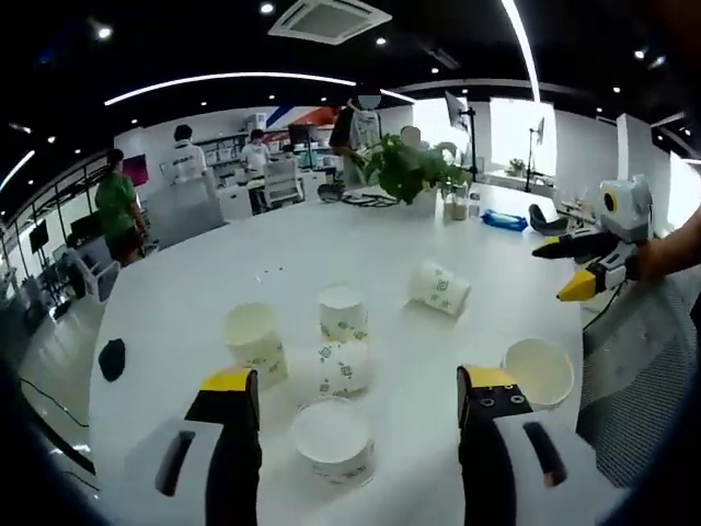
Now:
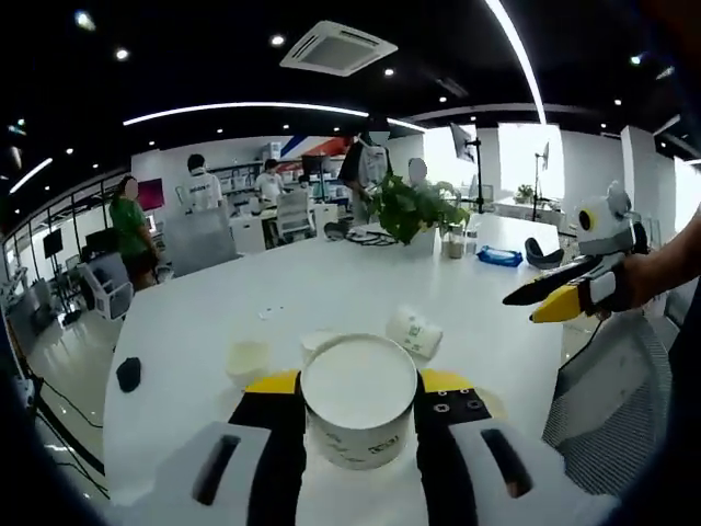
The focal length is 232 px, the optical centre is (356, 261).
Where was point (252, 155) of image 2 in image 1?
[237, 126]
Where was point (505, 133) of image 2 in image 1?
[497, 107]
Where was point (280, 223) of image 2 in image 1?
[268, 192]
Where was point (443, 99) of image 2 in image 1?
[435, 70]
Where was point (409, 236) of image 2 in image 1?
[411, 195]
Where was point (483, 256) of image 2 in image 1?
[487, 219]
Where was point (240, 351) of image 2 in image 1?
[241, 316]
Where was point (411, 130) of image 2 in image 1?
[400, 101]
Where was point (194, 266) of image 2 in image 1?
[181, 239]
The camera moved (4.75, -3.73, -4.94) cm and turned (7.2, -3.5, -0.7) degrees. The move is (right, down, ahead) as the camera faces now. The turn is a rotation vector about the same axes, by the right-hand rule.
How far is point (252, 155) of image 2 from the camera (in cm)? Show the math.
In image 1: (237, 126)
Lens distortion: too large to triangulate
Estimated depth ≈ 479.6 cm
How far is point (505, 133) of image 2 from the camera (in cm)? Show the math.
In image 1: (497, 107)
Lens distortion: too large to triangulate
Estimated depth ≈ 405.0 cm
